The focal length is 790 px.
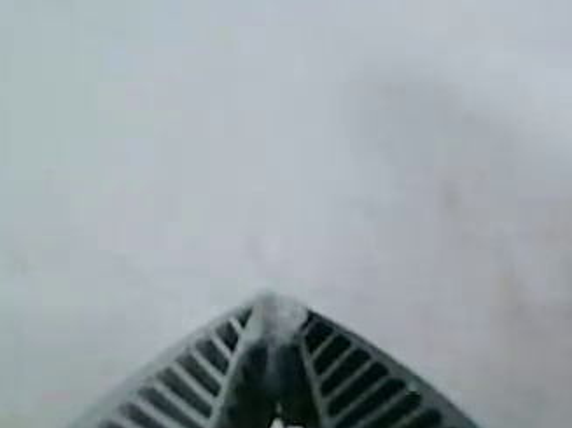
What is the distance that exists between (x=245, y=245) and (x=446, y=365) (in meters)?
0.064

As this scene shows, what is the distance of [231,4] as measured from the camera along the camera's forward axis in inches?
10.97

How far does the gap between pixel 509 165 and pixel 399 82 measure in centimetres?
4.5

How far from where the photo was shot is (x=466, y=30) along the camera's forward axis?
0.849ft

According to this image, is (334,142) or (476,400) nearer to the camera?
(476,400)

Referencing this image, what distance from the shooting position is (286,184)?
234mm

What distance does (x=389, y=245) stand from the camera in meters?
0.219

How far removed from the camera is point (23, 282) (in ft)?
0.744

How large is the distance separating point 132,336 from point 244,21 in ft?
0.387

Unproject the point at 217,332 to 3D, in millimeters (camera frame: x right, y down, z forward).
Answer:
(-11, 19, 127)

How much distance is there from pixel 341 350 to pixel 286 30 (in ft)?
0.545

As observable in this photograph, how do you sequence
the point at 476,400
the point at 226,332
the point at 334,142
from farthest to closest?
1. the point at 334,142
2. the point at 476,400
3. the point at 226,332

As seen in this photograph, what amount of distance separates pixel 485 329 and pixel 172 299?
83 mm

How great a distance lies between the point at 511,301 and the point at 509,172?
0.133 feet

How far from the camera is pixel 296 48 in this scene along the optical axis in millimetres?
263

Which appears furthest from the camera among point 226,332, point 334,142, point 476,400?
point 334,142

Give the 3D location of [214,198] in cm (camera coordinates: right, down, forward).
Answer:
(-2.1, -0.5, 23.4)

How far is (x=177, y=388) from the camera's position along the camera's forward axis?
4.42 inches

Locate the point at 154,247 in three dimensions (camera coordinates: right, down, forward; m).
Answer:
(-0.037, 0.009, 0.228)

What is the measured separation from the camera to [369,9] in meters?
0.269

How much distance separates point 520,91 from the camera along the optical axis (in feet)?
0.793

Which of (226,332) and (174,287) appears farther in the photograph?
(174,287)
